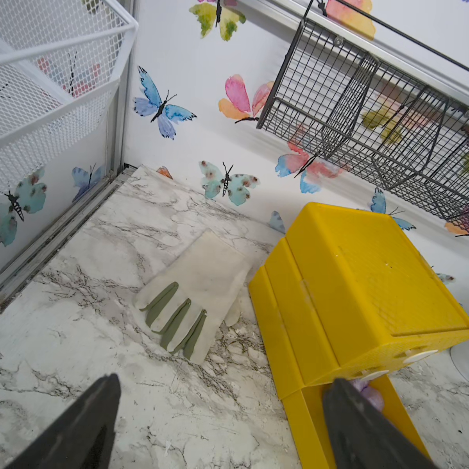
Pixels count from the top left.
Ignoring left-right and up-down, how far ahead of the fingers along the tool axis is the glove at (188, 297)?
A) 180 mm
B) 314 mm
B) 314 mm
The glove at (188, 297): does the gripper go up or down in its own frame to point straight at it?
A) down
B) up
A) down
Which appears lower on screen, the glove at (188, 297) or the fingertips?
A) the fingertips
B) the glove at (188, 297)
A) the fingertips
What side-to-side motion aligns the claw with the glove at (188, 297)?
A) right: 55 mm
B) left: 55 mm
B) left: 55 mm
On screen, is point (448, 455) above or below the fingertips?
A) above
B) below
B) below
